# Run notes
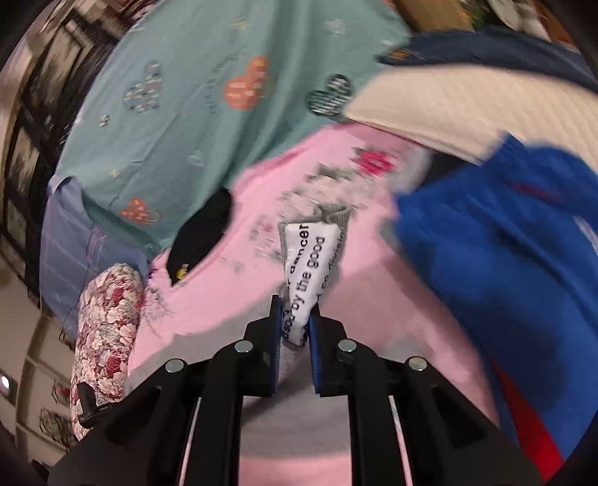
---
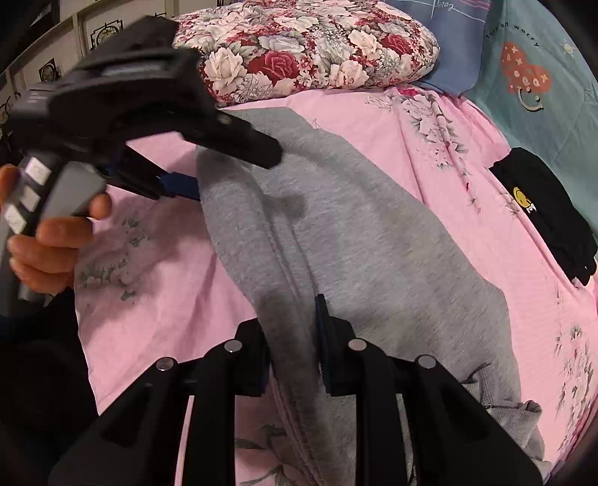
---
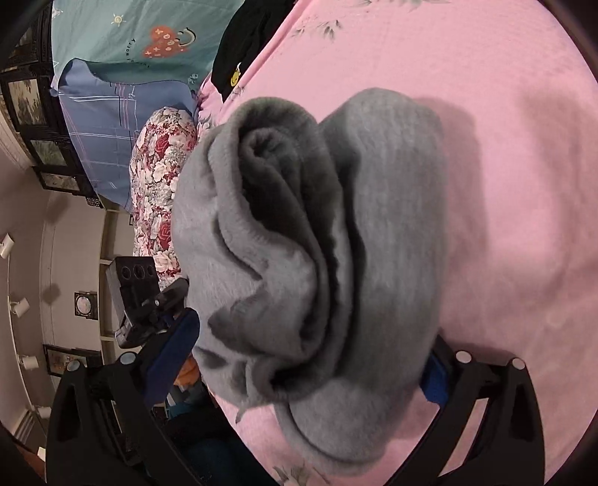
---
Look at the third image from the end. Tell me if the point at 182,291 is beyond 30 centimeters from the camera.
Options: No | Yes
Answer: Yes
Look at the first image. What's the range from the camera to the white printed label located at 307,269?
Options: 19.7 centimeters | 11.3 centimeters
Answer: 11.3 centimeters
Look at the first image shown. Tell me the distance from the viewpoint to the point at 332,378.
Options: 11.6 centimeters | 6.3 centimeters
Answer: 6.3 centimeters
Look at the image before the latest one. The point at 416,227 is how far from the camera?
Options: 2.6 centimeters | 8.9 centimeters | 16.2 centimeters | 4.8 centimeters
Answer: 16.2 centimeters
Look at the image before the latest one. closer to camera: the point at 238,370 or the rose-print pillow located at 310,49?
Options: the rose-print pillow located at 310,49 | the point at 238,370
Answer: the point at 238,370
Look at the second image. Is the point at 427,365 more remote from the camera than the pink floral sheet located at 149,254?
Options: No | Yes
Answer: No
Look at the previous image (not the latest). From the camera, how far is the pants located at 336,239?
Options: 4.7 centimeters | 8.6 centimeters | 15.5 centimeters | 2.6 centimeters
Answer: 15.5 centimeters
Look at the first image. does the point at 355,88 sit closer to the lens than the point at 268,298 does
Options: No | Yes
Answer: No
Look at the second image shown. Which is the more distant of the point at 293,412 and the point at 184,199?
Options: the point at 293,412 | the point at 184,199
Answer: the point at 184,199
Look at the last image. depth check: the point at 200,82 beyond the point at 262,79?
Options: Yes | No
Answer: Yes
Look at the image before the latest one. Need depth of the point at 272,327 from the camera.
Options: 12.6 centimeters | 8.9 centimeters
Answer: 8.9 centimeters
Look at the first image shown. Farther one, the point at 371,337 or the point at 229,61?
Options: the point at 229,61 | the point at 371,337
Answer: the point at 229,61
